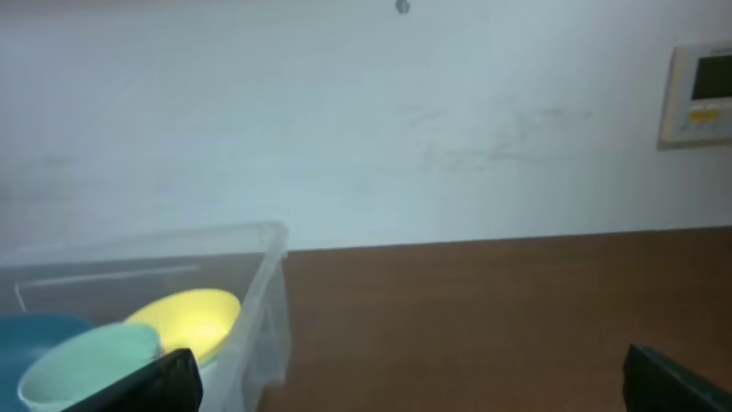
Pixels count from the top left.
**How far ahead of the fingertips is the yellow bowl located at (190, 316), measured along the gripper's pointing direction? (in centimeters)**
27.6 centimeters

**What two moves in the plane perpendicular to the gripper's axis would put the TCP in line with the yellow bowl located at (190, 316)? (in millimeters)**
219 millimeters to the left and 201 millimeters down

